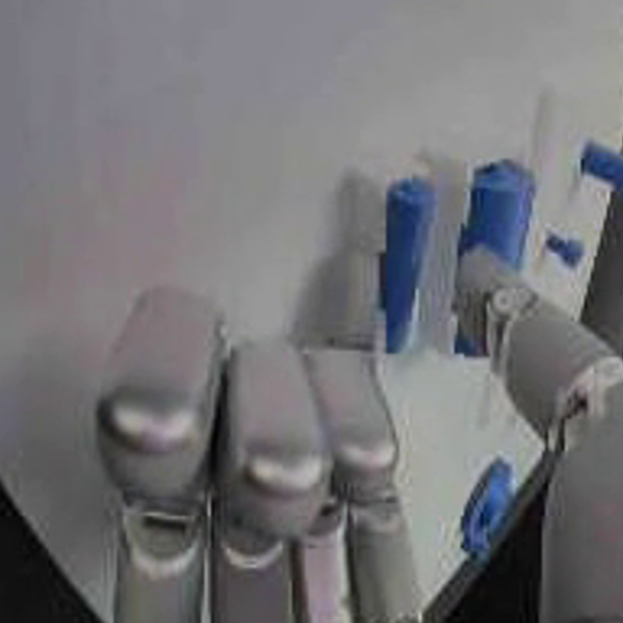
Which of the tall block @ (498, 222) and the point at (608, 257) is the camera farther from? Return JSON.
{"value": "point at (608, 257)"}
Which of the point at (592, 232) and the point at (355, 326) is the camera farther from? Return JSON.
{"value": "point at (592, 232)"}
Which of the point at (452, 202) and the point at (280, 293) is the camera farther from? Return JSON.
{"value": "point at (452, 202)"}
Which of the point at (111, 514) and the point at (335, 251) is the camera farther from? Return JSON.
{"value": "point at (335, 251)"}
Calculate the distance from the tall block @ (498, 222) to the point at (111, 514). Answer in centimetres. Return JSON.
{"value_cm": 14.0}
How much is the distance from the point at (355, 326) to the point at (608, 257) (centimetres)? Return JSON.
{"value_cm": 33.3}
